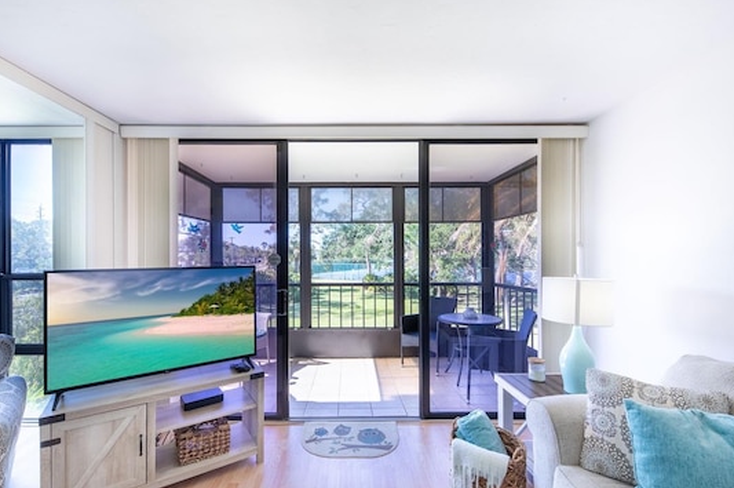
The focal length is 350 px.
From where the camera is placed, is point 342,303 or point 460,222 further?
point 342,303

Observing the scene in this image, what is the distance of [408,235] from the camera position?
4.94 m

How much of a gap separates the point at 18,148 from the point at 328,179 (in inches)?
121

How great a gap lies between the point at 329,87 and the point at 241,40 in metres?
0.64

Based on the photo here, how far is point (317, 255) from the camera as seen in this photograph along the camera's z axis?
4893 millimetres

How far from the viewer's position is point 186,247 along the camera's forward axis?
2.90 metres

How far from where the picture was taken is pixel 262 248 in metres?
2.96

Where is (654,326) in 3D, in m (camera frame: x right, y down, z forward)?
(1.78, 0.51, 2.29)

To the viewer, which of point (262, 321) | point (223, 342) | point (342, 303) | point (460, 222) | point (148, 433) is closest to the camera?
point (148, 433)

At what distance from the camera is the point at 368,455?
2.46 meters

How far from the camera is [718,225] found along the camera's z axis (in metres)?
1.92

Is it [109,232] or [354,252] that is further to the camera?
[354,252]

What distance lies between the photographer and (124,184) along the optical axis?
9.22 ft

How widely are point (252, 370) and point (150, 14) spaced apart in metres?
2.06

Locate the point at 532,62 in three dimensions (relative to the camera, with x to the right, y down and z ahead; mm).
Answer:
(889, -982, 2004)

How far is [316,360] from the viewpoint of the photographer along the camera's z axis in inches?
178

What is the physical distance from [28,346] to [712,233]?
4677 millimetres

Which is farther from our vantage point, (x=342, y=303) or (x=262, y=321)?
(x=342, y=303)

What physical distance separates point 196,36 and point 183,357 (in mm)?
1827

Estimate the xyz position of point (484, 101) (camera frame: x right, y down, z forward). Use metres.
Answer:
(0.79, -0.98, 2.51)

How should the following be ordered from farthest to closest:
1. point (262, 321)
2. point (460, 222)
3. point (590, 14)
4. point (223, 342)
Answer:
point (460, 222) > point (262, 321) > point (223, 342) > point (590, 14)

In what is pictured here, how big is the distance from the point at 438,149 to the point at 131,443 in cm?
309

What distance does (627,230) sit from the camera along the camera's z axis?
2.54m
